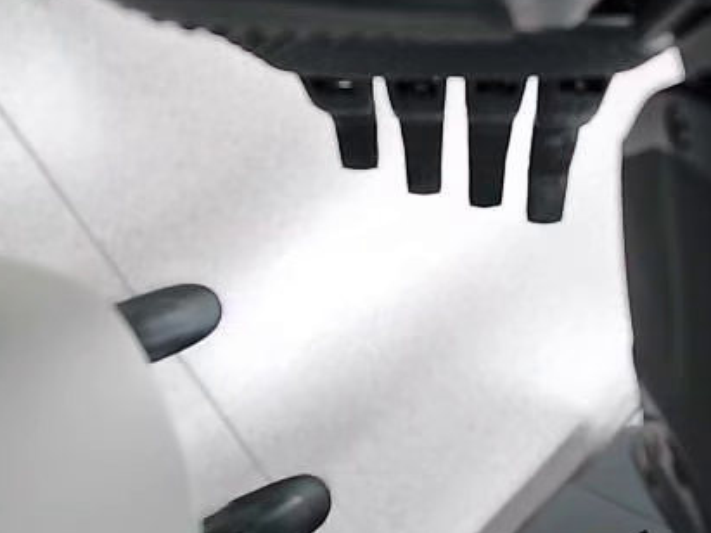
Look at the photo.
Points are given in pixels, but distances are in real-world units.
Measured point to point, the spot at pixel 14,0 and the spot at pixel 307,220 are 33 cm apart.
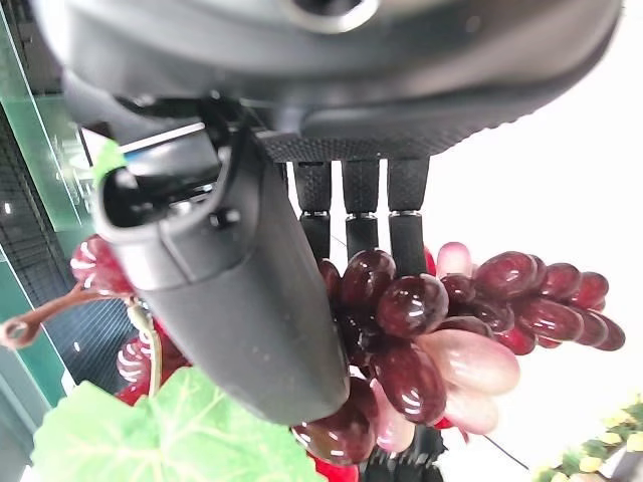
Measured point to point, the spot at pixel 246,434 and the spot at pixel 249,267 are 6 cm apart.
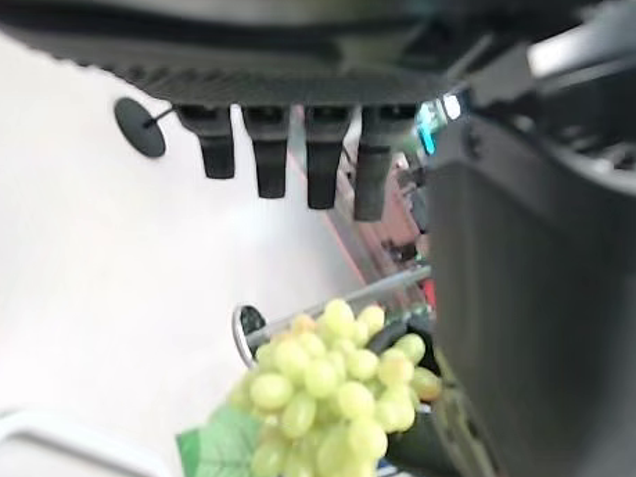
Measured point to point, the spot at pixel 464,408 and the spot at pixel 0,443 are 89 cm apart.
